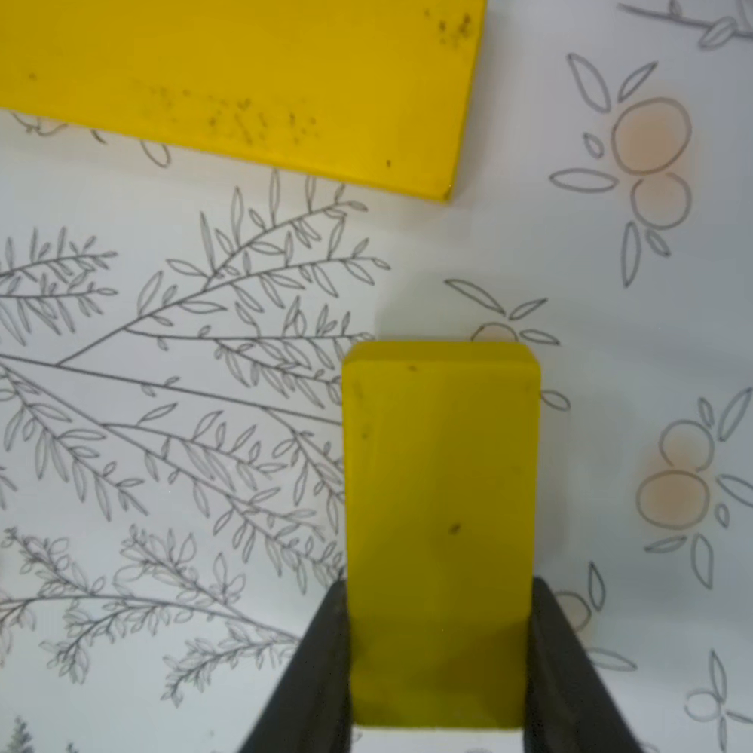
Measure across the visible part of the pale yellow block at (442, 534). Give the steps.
Real size ≈ 2.9 cm
Edge pixels: (346, 533), (533, 535)
Size in the image = √((533 - 346)² + (535 - 533)²) = 187 px
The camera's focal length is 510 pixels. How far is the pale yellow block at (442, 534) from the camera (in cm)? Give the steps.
Distance = focal length × real size / size in the image = 510 × 2.9 / 187 = 7.9 cm
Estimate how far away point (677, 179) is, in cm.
8.6
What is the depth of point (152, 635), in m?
0.107
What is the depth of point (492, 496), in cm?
7.9
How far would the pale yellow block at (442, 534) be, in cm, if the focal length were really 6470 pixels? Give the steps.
Distance = focal length × real size / size in the image = 6470 × 2.9 / 187 = 100.3 cm
